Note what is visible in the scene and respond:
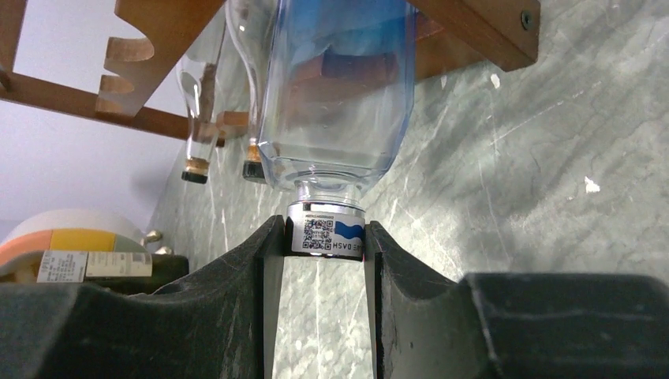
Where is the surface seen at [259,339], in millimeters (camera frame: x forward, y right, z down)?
(95, -23, 42)

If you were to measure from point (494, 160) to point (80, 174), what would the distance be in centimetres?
81.9

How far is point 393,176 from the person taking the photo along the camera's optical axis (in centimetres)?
21.2

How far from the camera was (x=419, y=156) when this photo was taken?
0.198 meters

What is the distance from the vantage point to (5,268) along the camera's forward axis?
0.414m

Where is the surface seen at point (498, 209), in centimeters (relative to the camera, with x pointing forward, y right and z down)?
(15.6, 7.2, 1.0)

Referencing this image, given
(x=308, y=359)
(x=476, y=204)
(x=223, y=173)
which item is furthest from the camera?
(x=223, y=173)

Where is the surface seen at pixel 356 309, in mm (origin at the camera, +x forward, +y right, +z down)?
(220, 10, 78)

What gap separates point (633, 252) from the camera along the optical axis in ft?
0.380

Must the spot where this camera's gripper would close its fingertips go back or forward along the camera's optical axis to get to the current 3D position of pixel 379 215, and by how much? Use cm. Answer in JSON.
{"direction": "forward", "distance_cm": 6.7}

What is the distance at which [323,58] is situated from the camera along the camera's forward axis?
134 millimetres

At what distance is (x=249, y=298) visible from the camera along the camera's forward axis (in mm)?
86

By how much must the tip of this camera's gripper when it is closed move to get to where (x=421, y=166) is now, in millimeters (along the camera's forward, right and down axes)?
(46, 52, -31)

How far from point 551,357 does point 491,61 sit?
0.500 feet

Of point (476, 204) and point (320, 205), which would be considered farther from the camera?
point (476, 204)

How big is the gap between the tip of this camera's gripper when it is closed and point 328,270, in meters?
0.107

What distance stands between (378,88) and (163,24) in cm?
12.3

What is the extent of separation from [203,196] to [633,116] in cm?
50.9

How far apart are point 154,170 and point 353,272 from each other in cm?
66.6

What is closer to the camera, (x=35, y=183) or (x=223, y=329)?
(x=223, y=329)

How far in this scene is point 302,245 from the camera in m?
0.131

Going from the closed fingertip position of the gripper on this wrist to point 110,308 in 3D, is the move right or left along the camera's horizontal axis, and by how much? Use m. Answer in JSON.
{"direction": "left", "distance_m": 0.022}

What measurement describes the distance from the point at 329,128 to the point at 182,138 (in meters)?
0.382

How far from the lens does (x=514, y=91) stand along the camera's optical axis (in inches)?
6.23

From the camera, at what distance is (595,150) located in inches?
5.09

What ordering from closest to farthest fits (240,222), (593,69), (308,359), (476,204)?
(593,69) → (476,204) → (308,359) → (240,222)
